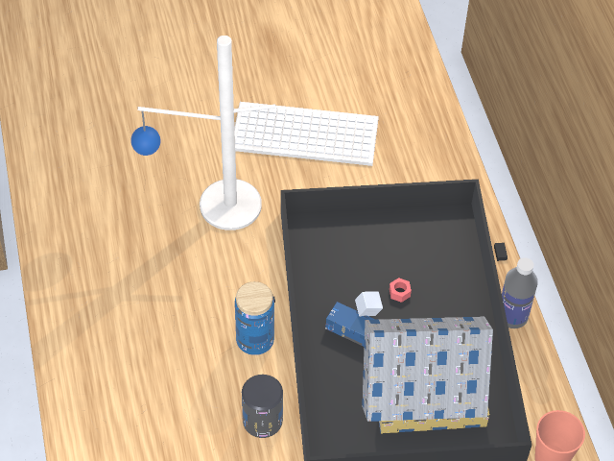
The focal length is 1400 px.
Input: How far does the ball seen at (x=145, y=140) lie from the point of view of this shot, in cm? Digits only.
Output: 265
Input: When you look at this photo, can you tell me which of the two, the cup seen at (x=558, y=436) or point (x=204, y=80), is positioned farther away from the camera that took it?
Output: point (x=204, y=80)
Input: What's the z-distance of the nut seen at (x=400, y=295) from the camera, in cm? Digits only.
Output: 272
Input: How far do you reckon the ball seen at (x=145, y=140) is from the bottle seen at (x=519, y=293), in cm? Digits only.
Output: 76
